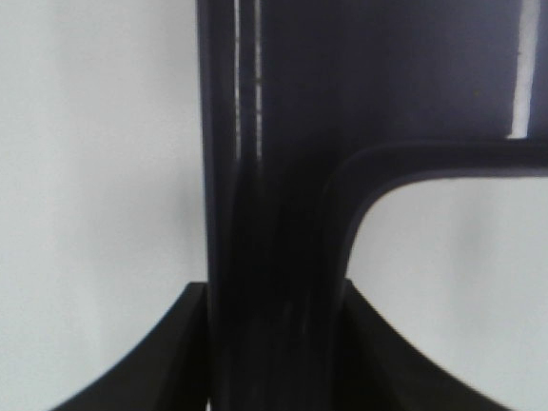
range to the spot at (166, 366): 7.9 cm
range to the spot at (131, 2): 16.4 cm
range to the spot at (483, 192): 19.6 cm
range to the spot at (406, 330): 20.8 cm
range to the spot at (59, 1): 16.1 cm
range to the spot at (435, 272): 20.3 cm
